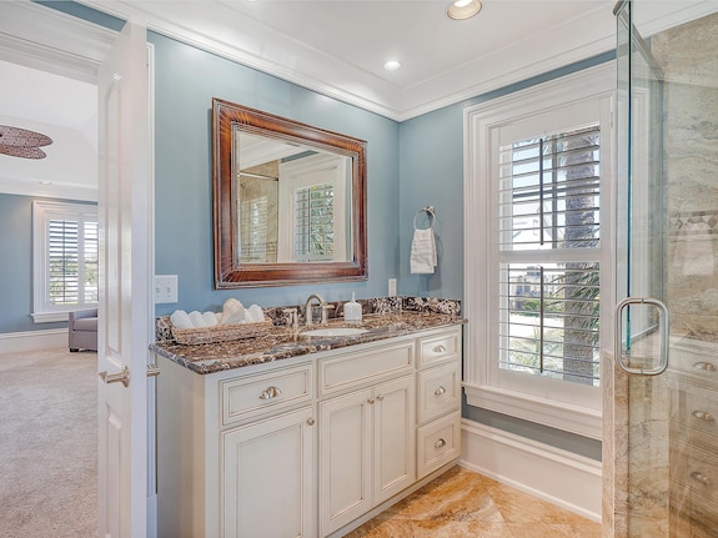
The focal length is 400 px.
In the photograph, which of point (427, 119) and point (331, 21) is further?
point (427, 119)

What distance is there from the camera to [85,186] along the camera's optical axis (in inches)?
238

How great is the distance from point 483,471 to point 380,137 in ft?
7.50

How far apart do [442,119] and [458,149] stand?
27 cm

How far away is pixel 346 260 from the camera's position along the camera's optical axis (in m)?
2.63

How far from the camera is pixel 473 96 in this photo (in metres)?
2.56

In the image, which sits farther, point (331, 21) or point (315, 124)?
point (315, 124)

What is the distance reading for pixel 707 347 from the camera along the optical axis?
147 cm

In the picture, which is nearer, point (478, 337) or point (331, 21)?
point (331, 21)

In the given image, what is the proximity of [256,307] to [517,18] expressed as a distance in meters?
1.99

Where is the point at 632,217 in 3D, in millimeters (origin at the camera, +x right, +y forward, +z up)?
(944, 1417, 177)

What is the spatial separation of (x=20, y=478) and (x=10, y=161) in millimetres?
4740

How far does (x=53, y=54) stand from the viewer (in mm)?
1611

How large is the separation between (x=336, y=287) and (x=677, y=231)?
172cm

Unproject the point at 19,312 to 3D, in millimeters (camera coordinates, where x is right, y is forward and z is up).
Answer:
(-4850, 5675, -624)

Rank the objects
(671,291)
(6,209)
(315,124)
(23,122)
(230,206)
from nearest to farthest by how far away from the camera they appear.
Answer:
1. (671,291)
2. (230,206)
3. (315,124)
4. (23,122)
5. (6,209)

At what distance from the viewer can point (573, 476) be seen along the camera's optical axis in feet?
7.09

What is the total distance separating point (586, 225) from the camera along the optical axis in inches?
83.4

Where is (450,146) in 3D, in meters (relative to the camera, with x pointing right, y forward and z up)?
(0.60, 2.68, 0.81)

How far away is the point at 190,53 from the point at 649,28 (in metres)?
1.97

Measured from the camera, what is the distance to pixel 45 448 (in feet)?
8.95

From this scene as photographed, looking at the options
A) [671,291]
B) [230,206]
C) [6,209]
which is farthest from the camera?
[6,209]

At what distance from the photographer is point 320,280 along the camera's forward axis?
2.48 m
